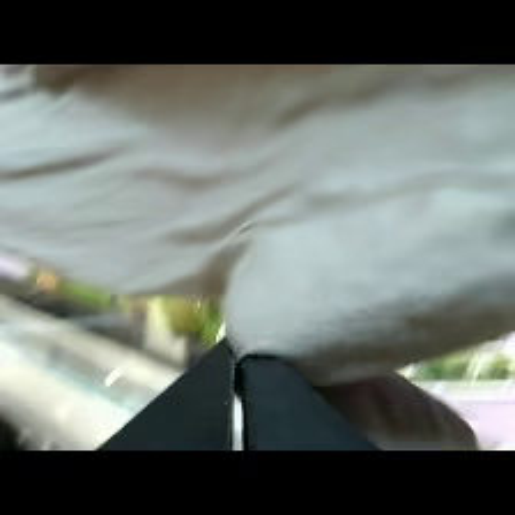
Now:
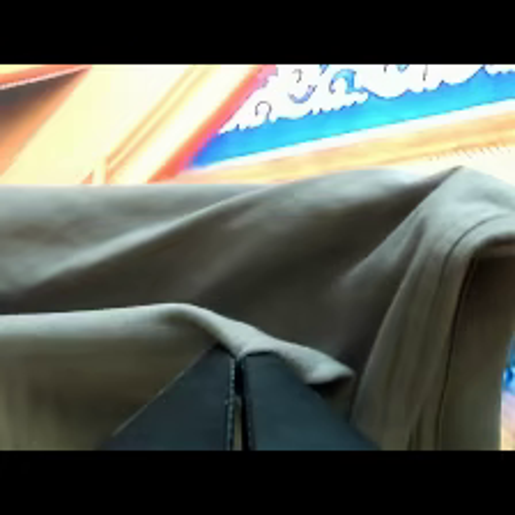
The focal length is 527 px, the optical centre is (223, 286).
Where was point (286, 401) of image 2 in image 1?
on the gripper
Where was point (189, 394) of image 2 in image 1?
on the gripper
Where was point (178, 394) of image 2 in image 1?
on the gripper
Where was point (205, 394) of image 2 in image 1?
on the gripper
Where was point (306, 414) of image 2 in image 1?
on the gripper
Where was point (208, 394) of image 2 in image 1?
on the gripper
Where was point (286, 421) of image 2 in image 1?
on the gripper
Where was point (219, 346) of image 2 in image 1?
on the gripper
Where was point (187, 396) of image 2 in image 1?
on the gripper
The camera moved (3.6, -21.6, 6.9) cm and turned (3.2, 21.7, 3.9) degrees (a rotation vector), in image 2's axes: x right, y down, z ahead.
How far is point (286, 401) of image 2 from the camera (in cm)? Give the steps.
In image 1: it moves with the camera, so can't triangulate
Depth ≈ 11.8 cm
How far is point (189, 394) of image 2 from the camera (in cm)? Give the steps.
In image 1: it moves with the camera, so can't triangulate
Depth ≈ 12.1 cm
